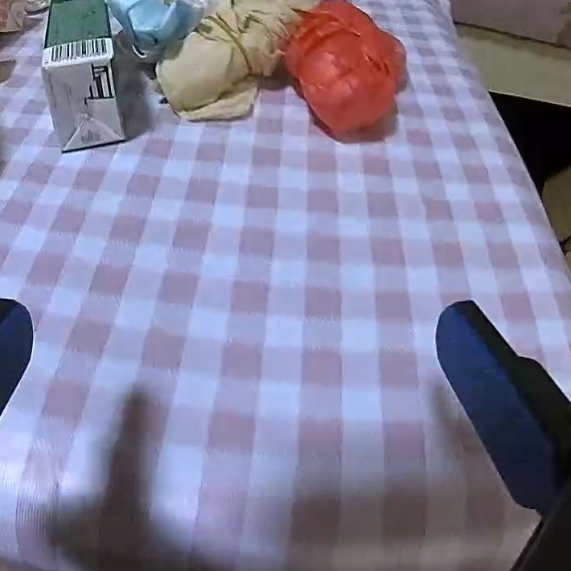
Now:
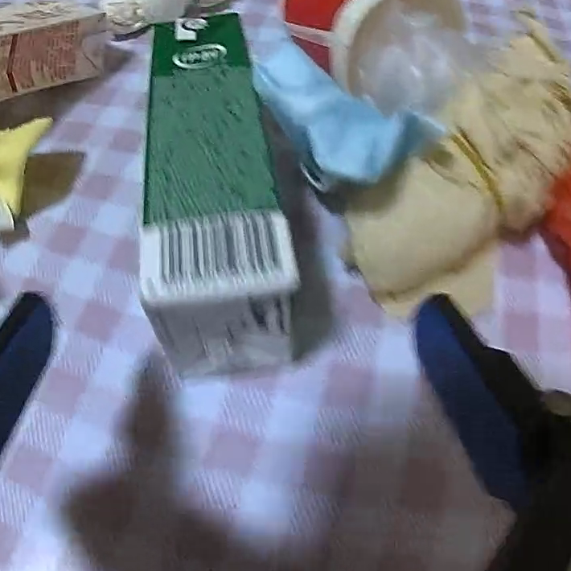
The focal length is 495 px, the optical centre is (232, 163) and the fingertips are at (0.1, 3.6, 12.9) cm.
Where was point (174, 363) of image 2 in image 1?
[59, 140]
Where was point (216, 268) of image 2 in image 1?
[76, 54]
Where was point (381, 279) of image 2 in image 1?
[174, 91]
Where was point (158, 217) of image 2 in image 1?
[52, 44]
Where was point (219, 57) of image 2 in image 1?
out of view
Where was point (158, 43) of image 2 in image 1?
out of view
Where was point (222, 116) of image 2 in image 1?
[86, 12]
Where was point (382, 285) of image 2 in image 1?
[178, 102]
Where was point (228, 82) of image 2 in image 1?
[92, 2]
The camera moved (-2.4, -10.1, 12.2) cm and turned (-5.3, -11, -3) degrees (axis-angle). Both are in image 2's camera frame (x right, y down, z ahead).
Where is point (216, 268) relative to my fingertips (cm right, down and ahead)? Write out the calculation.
Same point in image 1: (76, 54)
Lens distortion: small
Corrected for the turn = (76, 54) rotated by (5.3, 11, 3) degrees = (180, 5)
Parallax in y = 5 − 268 = -263 px
Pixels from centre = 5 − 163 = -158 px
Depth = (focal length × move down − pixels from centre × move ahead) / parallax = (495 × (-10.1) − (-158) × 12.2) / (-263) = (-4999.5 − (-1927.6)) / (-263) = -3071.9 / (-263) = 11.7 cm
Right of the camera = (x − centre x) × depth / focal length = (216 − 232) × 11.7 / 495 = -0.4 cm
Down from the camera = (y − centre y) × depth / focal length = (268 − 163) × 11.7 / 495 = 2.5 cm
Offset = (right, down, depth) − fingertips = (-0.4, 2.5, 11.7) − (0.1, 3.6, 12.9) = (-0.5, -1.1, -1.2) cm
Between the fingers? maybe
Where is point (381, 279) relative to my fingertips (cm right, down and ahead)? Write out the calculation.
Same point in image 1: (174, 91)
Lens distortion: small
Corrected for the turn = (174, 91) rotated by (5.3, 11, 3) degrees = (274, 43)
Parallax in y = 43 − 279 = -236 px
Pixels from centre = 43 − 163 = -120 px
Depth = (focal length × move down − pixels from centre × move ahead) / parallax = (495 × (-10.1) − (-120) × 12.2) / (-236) = (-4999.5 − (-1464)) / (-236) = -3535.5 / (-236) = 15.0 cm
Right of the camera ≈ 4.8 cm
Down from the camera ≈ 3.7 cm
Offset = (right, down, depth) − fingertips = (4.8, 3.7, 15.0) − (0.1, 3.6, 12.9) = (4.7, 0.1, 2.1) cm
Between the fingers? no
